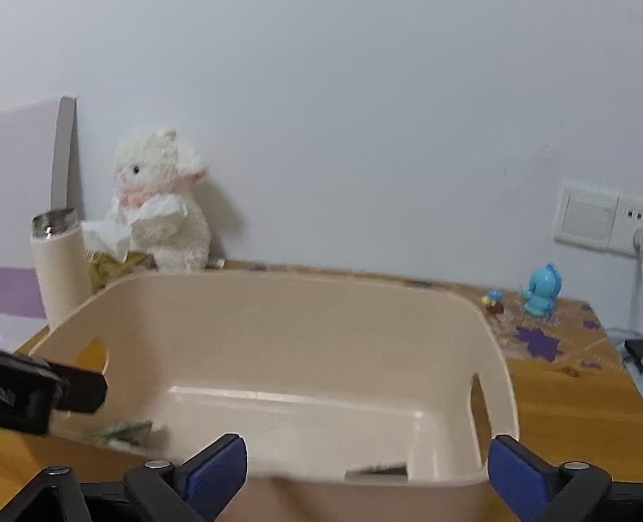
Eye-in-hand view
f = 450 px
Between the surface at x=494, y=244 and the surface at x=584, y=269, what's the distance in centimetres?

The vector from the surface at x=494, y=244 to the surface at x=584, y=269 has a length of 14.5 cm.

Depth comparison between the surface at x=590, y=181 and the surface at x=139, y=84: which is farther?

From the camera's viewpoint, the farther of the surface at x=590, y=181 and the surface at x=139, y=84 is the surface at x=139, y=84.

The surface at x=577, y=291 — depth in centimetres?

Measured from the camera, the surface at x=577, y=291 is 61.6 cm away.

